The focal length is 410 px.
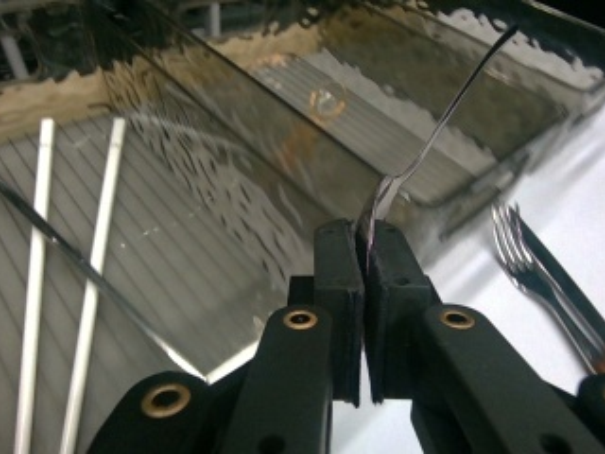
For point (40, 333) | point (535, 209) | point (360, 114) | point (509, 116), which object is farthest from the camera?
point (360, 114)

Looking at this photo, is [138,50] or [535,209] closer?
[138,50]

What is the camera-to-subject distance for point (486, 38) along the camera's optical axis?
44.2 cm

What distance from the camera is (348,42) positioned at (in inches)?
14.06

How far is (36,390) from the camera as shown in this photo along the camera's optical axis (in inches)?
6.83

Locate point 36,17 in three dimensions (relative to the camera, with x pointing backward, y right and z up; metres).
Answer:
(-0.253, -0.161, 0.127)

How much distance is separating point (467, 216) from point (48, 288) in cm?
22.7

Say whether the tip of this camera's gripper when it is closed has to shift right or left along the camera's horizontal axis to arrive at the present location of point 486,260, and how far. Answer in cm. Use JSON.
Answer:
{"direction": "right", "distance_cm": 10.4}

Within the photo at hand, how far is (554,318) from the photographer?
23.4 cm

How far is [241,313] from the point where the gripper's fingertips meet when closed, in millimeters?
112

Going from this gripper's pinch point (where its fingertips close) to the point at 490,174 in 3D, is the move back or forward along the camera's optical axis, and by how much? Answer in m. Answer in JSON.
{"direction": "forward", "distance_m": 0.085}

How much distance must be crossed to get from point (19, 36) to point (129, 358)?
20.9 cm

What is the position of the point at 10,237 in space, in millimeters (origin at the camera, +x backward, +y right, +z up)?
(-223, -156, -6)

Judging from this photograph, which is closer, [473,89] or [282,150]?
[282,150]

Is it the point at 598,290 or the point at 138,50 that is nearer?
the point at 138,50

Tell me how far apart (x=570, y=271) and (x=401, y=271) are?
239mm

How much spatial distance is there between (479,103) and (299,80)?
0.533ft

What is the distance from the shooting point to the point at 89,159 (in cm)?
27.0

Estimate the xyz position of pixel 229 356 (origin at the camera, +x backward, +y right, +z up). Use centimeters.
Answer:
(-19.4, -3.4, -6.1)

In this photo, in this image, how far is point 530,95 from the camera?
25.7 cm

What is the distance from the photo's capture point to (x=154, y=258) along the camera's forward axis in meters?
0.225

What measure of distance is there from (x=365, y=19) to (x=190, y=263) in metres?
0.244

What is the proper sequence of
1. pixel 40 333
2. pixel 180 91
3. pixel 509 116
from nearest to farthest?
1. pixel 40 333
2. pixel 180 91
3. pixel 509 116

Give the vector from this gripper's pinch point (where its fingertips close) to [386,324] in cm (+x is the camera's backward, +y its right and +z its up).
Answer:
(3.5, 0.2, -1.1)

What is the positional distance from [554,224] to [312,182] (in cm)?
19.4

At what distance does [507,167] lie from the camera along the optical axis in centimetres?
21.6

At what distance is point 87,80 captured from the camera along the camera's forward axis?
0.960ft
